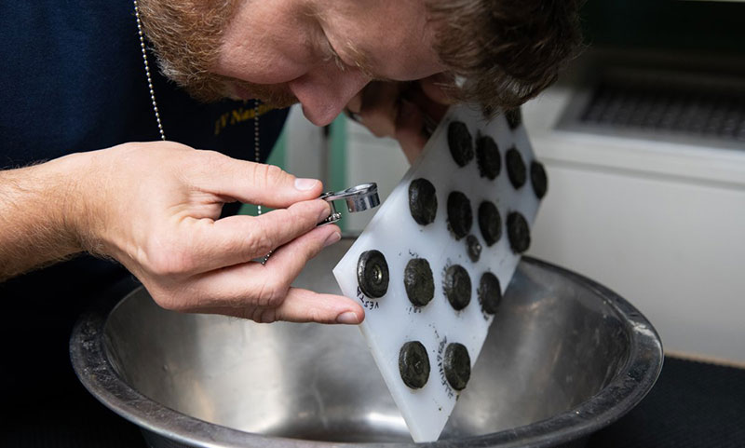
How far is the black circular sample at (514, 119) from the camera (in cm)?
80.5
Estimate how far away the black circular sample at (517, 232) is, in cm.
76.8
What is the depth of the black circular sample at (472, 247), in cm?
69.6
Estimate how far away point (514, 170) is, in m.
0.79
